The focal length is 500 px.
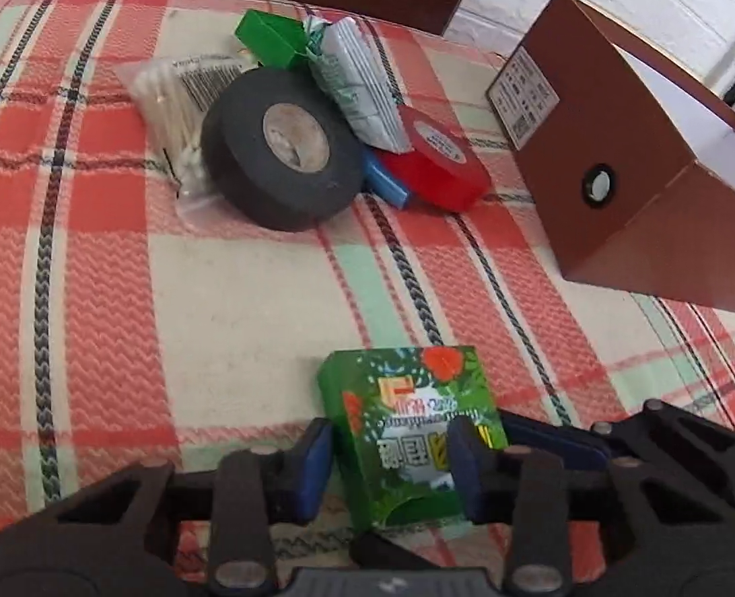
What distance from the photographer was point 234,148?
185 millimetres

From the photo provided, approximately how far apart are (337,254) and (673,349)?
8.77 inches

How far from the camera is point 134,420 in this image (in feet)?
0.459

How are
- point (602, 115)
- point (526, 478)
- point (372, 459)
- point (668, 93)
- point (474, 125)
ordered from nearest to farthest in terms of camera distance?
point (526, 478) → point (372, 459) → point (602, 115) → point (474, 125) → point (668, 93)

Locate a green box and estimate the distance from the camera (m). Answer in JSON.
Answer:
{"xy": [413, 436], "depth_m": 0.148}

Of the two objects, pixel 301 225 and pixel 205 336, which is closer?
pixel 205 336

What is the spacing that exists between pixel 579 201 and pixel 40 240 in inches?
10.54

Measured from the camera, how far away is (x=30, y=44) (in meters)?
0.219

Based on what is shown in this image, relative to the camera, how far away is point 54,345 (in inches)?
5.58

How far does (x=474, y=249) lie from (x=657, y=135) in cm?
11.4

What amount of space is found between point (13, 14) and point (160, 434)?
30.1cm

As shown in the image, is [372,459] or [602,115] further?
[602,115]

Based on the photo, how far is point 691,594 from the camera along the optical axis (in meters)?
0.047

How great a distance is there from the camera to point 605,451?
0.506ft

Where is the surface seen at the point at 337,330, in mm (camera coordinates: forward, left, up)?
(191, 11, -12)

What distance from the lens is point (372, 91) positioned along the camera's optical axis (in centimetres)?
21.5

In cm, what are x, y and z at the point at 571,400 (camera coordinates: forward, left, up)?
(21.7, -9.4, -4.7)

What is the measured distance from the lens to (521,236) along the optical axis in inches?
10.94
